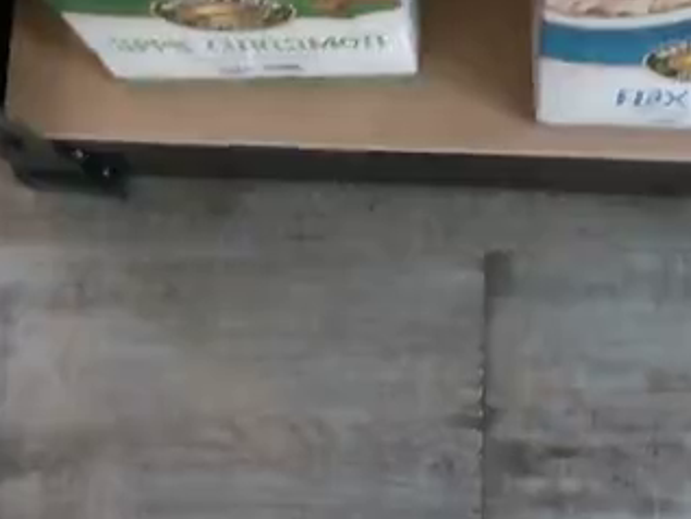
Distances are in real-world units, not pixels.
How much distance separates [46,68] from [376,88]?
0.454 ft

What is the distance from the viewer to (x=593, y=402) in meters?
0.590

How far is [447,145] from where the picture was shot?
1.768ft

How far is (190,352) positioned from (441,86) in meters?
0.179

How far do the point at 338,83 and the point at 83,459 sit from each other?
0.708 ft

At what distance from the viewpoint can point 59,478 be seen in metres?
0.621

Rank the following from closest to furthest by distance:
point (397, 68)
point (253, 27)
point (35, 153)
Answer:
point (253, 27), point (397, 68), point (35, 153)

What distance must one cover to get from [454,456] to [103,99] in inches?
8.64

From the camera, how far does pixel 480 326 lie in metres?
0.604

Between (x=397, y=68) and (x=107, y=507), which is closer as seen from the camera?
(x=397, y=68)

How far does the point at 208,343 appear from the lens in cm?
62.1

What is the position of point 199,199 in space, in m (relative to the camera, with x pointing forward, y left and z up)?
(0.634, 0.069, 0.028)

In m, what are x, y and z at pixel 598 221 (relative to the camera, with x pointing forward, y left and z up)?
(0.604, -0.118, 0.018)

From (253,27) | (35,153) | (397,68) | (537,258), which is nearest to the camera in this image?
(253,27)

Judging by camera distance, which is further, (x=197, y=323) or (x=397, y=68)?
(x=197, y=323)

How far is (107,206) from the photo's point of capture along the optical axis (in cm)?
64.0

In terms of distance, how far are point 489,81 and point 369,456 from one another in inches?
7.15

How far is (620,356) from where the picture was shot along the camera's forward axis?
59.2cm

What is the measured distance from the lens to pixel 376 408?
1.983ft

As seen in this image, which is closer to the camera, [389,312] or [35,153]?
[35,153]

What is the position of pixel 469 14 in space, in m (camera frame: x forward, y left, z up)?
(0.545, -0.052, 0.102)

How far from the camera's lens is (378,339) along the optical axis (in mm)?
610
